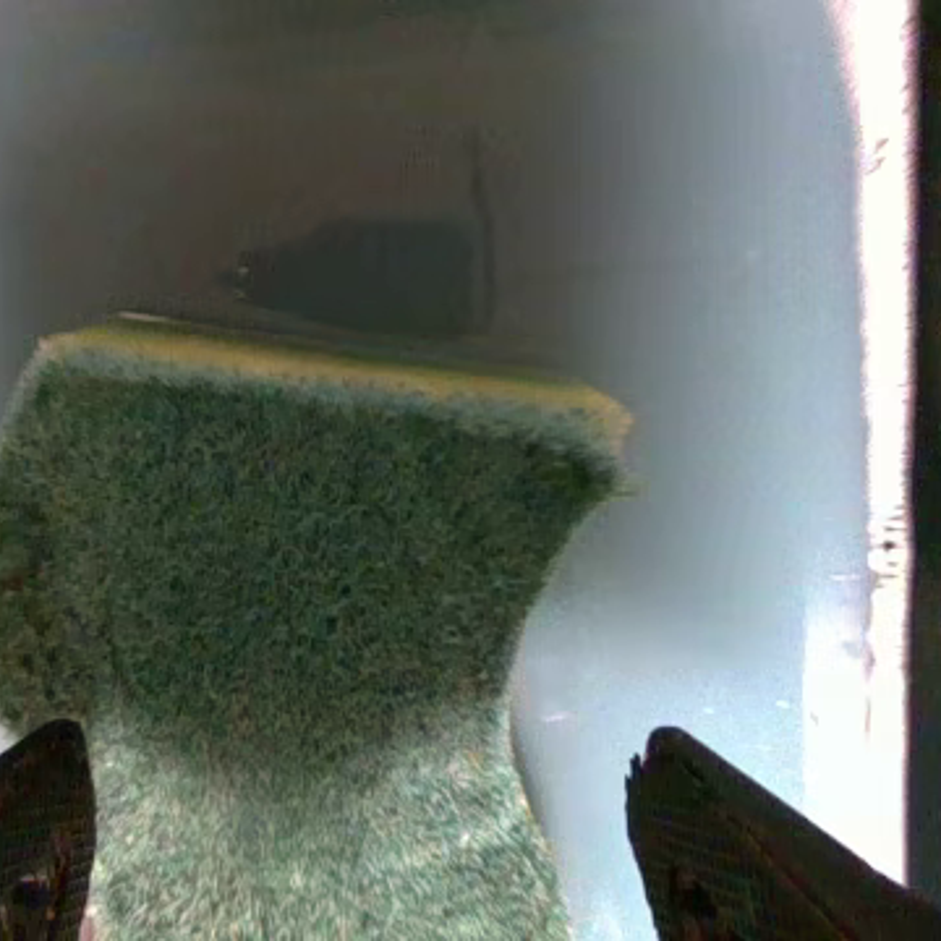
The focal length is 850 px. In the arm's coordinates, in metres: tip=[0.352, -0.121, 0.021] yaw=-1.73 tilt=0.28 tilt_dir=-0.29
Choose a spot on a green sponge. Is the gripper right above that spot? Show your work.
Green sponge: pixel (294, 628)
Spot straight below the gripper: (357, 772)
Error right in the image ≈ -0.007 m
Error up in the image ≈ 0.018 m
Image right, in the arm's axes = (cos(yaw), sin(yaw)) = (cos(-1.73), sin(-1.73)) = (-0.159, -0.987)
Image up, in the arm's axes = (-sin(yaw), cos(yaw)) = (0.987, -0.159)
Move = error right × image right + error up × image up = -0.007 × (-0.159, -0.987) + 0.018 × (0.987, -0.159) = (0.019, 0.004) m
Target = tip + move = (0.352, -0.121) + (0.019, 0.004) = (0.371, -0.117) m
Distance to move = √(0.019² + 0.004²) = 0.019 m
Lined up (within 0.02 m)? 0.019 < 0.02, so yes
